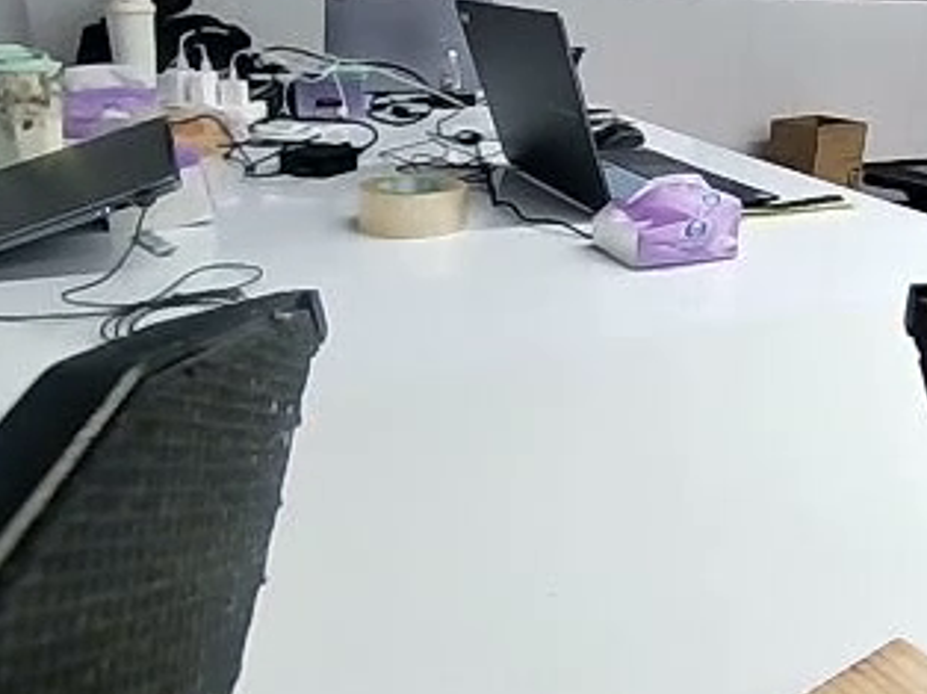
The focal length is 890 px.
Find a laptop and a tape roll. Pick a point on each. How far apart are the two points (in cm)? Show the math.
Laptop: at (535, 104), depth ≈ 104.0 cm
Tape roll: at (411, 205), depth ≈ 88.7 cm
Gap across the image ≈ 17.0 cm
Depth gap = 104.0 - 88.7 = 15.3 cm
Distance = √(gap across the image² + depth gap²) = √(17.0² + 15.3²) = 22.9 cm
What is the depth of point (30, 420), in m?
0.063
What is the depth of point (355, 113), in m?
1.467
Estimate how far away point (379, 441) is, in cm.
51.3
